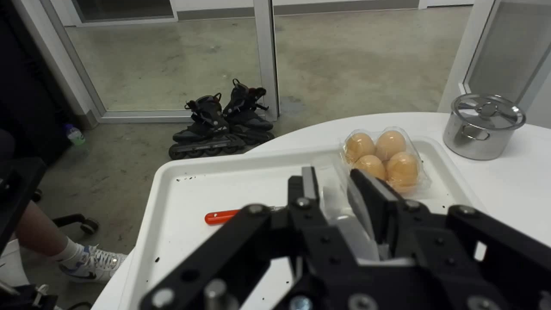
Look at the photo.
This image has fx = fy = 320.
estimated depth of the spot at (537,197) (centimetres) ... 43.5
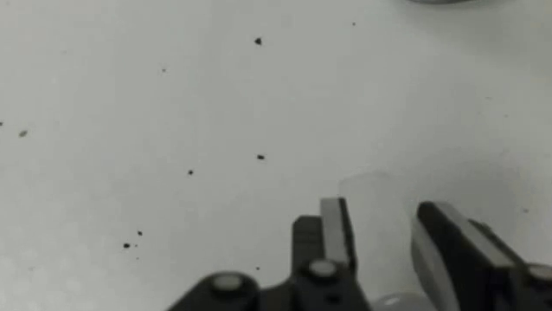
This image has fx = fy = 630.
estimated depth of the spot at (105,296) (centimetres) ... 30.8
